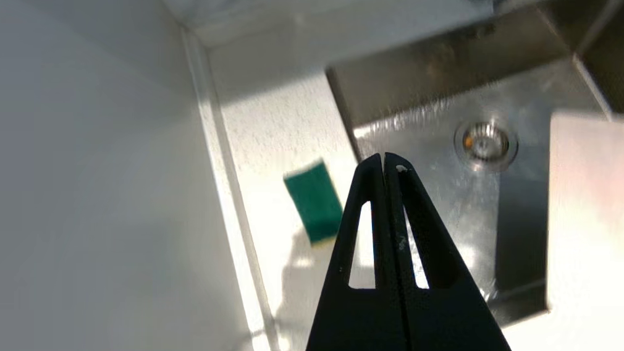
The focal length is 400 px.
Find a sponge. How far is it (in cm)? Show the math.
Location: (315, 201)
Edges: (297, 211), (337, 193)
Span in pixels = √((337 - 297)² + (211 - 193)²) = 44 px
Real span ≈ 5.2 cm
Distance = focal length × real span / span in pixels = 400 × 5.2 / 44 = 47.3 cm
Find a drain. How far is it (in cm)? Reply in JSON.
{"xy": [485, 143], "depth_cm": 74.2}
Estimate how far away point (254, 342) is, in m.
0.420
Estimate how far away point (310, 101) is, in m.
0.542
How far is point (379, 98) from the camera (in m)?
0.695
